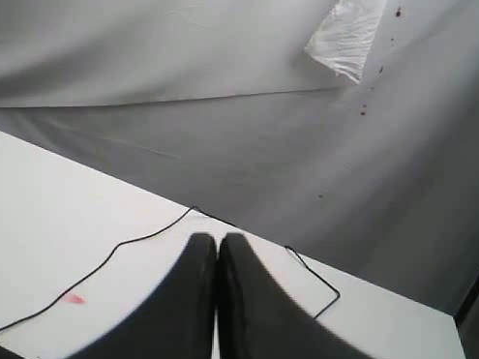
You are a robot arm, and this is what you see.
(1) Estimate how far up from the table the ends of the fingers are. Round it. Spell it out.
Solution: Thirty centimetres.
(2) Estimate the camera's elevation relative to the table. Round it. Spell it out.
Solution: Thirty-eight centimetres.
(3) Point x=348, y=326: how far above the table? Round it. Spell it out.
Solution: Zero centimetres.
